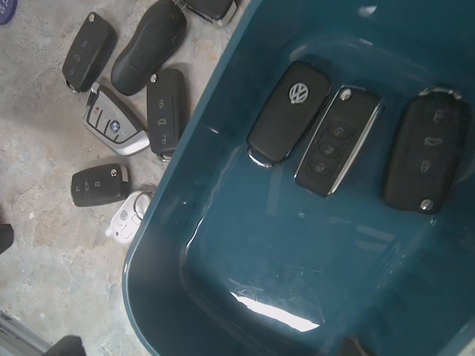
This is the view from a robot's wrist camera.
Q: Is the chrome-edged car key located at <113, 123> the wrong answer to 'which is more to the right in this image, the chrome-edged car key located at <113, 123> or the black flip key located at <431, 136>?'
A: yes
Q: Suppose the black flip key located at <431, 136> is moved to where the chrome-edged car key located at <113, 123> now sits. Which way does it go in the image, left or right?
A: left
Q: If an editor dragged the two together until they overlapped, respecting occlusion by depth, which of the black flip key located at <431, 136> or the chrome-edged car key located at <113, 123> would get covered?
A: the chrome-edged car key
